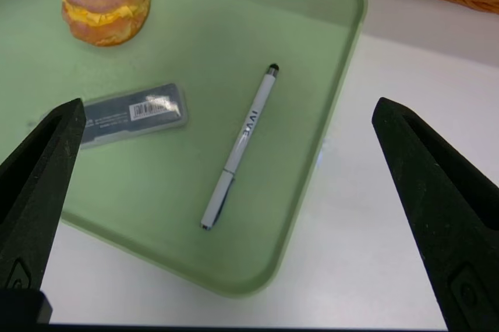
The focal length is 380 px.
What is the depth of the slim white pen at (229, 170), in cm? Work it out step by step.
True size: about 14.0 cm
Endpoints: (205, 229), (274, 64)
Size in pixels = sqrt((274 - 205)^2 + (229 - 64)^2) = 179 px
Distance = focal length * true size / size in pixels = 380 * 14.0 / 179 = 29.7 cm
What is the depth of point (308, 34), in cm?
30.5
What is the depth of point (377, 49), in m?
0.294
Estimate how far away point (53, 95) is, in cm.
34.1
